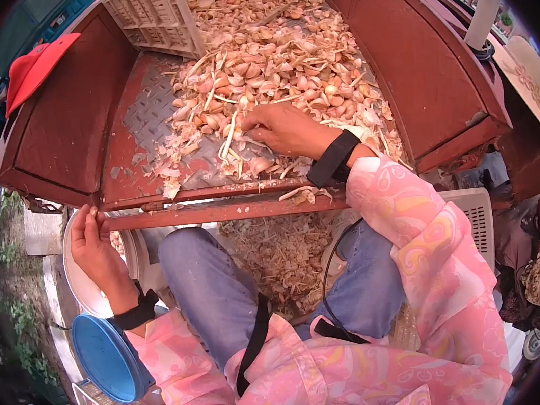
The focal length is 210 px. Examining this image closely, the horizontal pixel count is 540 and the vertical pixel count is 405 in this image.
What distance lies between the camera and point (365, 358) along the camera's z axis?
0.181 meters

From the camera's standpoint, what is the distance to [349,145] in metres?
0.217

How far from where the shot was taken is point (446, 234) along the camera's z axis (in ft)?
0.537

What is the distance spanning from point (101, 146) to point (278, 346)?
527mm

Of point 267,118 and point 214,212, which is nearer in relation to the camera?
point 267,118

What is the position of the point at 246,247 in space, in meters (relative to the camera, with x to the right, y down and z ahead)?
(-0.080, 0.157, 0.704)

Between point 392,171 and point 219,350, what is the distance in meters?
0.402

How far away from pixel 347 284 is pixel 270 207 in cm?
18.9

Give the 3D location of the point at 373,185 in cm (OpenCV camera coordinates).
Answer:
(11.5, -1.9, 21.0)

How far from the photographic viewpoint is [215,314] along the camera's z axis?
1.012ft

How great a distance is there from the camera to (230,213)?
32.1 cm

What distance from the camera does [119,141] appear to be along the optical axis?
1.134ft

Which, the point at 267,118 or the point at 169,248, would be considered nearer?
the point at 267,118

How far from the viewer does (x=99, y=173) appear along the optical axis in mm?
306

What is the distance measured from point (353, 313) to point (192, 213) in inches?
12.59

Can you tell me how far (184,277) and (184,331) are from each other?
9.0 cm

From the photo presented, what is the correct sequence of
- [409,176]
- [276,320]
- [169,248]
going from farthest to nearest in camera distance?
[276,320] > [169,248] > [409,176]

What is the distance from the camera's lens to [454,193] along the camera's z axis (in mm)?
424

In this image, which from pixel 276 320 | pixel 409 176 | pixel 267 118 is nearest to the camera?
pixel 409 176

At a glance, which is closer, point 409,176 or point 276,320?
point 409,176

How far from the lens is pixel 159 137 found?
1.139ft

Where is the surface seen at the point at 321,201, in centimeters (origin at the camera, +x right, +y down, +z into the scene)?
(8.4, -0.2, 33.4)

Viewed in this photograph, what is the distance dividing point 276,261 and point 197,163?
1.415ft
